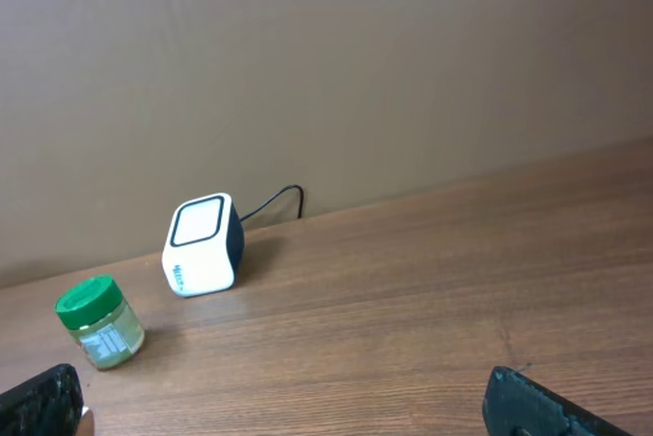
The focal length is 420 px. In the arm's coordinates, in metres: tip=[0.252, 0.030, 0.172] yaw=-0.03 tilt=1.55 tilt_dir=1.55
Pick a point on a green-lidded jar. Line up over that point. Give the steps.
Green-lidded jar: pixel (96, 315)
Going straight down, the gripper lands: below the picture
Error right in the picture ≈ -0.241 m
Error up in the picture ≈ 0.277 m
Picture right, in the arm's axes = (cos(yaw), sin(yaw)) = (cos(-0.03), sin(-0.03)) = (1.000, -0.030)
Picture up, in the arm's axes = (-sin(yaw), cos(yaw)) = (0.030, 1.000)
Move = error right × picture right + error up × picture up = -0.241 × (1.000, -0.030) + 0.277 × (0.030, 1.000) = (-0.233, 0.284) m
New position = tip + move = (0.252, 0.030) + (-0.233, 0.284) = (0.019, 0.314) m
Length of the move = √((-0.233)² + 0.284²) = 0.367 m
Lined up before moving (within 0.02 m)? 0.367 ≥ 0.02, so no
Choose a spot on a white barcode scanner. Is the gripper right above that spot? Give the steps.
White barcode scanner: pixel (204, 238)
Going straight down, the gripper lands: below the picture
Error right in the picture ≈ -0.144 m
Error up in the picture ≈ 0.397 m
Picture right, in the arm's axes = (cos(yaw), sin(yaw)) = (cos(-0.03), sin(-0.03)) = (1.000, -0.030)
Picture up, in the arm's axes = (-sin(yaw), cos(yaw)) = (0.030, 1.000)
Move = error right × picture right + error up × picture up = -0.144 × (1.000, -0.030) + 0.397 × (0.030, 1.000) = (-0.132, 0.401) m
New position = tip + move = (0.252, 0.030) + (-0.132, 0.401) = (0.120, 0.431) m
Length of the move = √((-0.132)² + 0.401²) = 0.422 m
Lined up (within 0.02 m)? 0.422 ≥ 0.02, so no
